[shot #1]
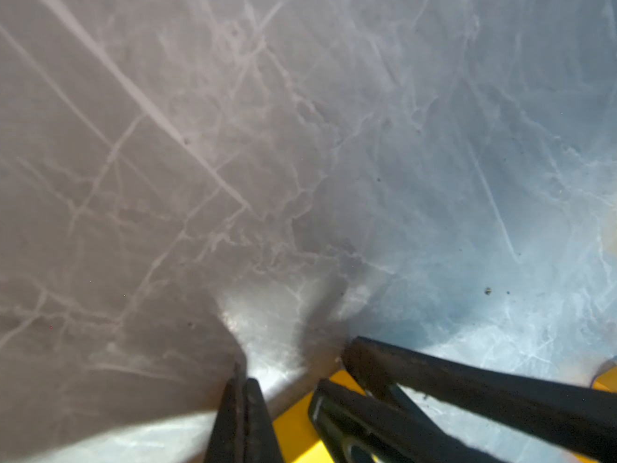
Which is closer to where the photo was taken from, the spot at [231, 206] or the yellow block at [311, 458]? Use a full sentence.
Between the spot at [231, 206] and the yellow block at [311, 458], the one more in the foreground is the spot at [231, 206].

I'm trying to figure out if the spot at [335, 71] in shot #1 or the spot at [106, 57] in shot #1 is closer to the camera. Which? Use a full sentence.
Of the spot at [335, 71] in shot #1 and the spot at [106, 57] in shot #1, the camera is closer to the spot at [106, 57] in shot #1.

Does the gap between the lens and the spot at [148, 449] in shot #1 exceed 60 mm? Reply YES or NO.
YES

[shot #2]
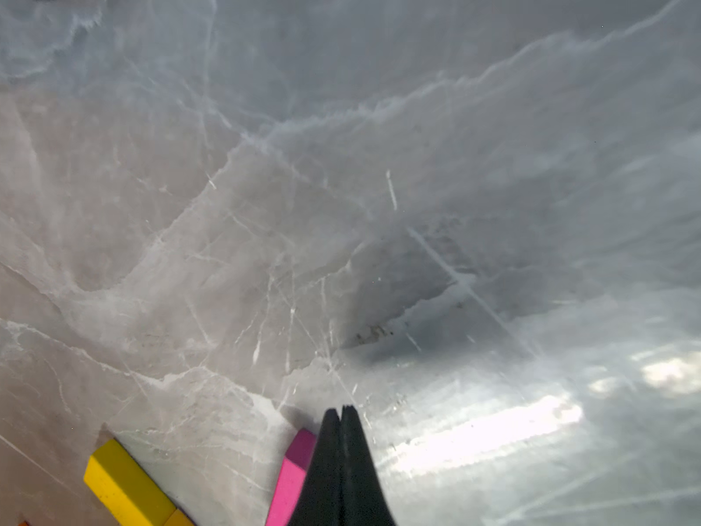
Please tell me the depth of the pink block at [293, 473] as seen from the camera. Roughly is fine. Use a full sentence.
The image puts the pink block at [293, 473] at a depth of 120 mm.

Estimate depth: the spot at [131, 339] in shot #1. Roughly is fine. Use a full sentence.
The camera sees the spot at [131, 339] in shot #1 at a depth of 73 mm.

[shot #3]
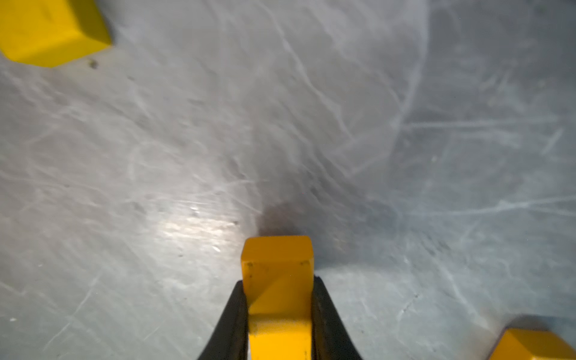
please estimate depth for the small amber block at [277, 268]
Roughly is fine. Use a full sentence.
The range from the camera to the small amber block at [277, 268] is 81 mm.

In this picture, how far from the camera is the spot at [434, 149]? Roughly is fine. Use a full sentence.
From the lens, the spot at [434, 149] is about 88 mm away.

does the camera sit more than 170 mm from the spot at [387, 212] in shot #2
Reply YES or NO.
NO

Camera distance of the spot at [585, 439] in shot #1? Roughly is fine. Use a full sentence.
The range from the camera to the spot at [585, 439] in shot #1 is 87 mm.

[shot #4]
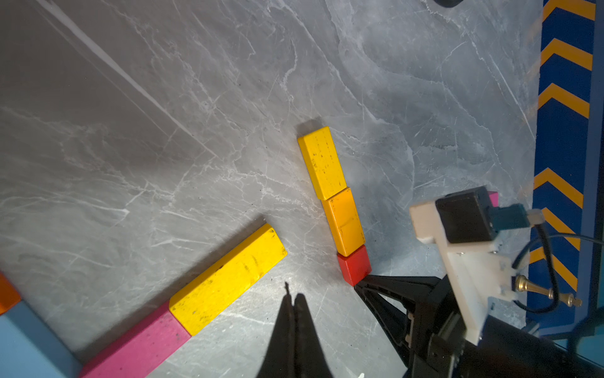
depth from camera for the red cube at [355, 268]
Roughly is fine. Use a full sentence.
The z-distance from the camera to the red cube at [355, 268] is 224 mm.

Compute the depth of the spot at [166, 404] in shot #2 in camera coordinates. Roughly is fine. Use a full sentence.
From where the picture was taken, the spot at [166, 404] in shot #2 is about 160 mm away.

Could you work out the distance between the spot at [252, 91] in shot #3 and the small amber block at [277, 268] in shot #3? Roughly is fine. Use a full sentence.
The distance of the spot at [252, 91] in shot #3 from the small amber block at [277, 268] in shot #3 is about 67 mm.

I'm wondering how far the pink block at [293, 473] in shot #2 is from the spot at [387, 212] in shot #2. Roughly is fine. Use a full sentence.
Taking depth into account, the spot at [387, 212] in shot #2 and the pink block at [293, 473] in shot #2 are 104 mm apart.

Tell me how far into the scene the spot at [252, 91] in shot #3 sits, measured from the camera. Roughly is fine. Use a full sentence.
The depth at the spot at [252, 91] in shot #3 is 82 mm.

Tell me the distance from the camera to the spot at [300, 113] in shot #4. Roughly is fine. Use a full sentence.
The distance from the camera to the spot at [300, 113] in shot #4 is 198 mm.

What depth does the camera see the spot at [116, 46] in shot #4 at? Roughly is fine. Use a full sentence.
The camera is separated from the spot at [116, 46] in shot #4 by 139 mm.

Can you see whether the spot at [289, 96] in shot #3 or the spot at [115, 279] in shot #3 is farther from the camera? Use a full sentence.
Of the spot at [289, 96] in shot #3 and the spot at [115, 279] in shot #3, the one sitting further away is the spot at [115, 279] in shot #3.

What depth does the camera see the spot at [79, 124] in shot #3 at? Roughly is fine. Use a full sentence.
The spot at [79, 124] in shot #3 is at a depth of 85 mm.

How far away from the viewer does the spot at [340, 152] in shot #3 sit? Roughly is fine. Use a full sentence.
The camera is separated from the spot at [340, 152] in shot #3 by 88 mm.

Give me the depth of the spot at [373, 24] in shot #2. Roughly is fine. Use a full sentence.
The spot at [373, 24] in shot #2 has a depth from the camera of 81 mm.

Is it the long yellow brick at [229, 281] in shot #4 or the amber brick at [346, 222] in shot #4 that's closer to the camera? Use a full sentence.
In the depth comparison of the long yellow brick at [229, 281] in shot #4 and the amber brick at [346, 222] in shot #4, the closer one is the long yellow brick.

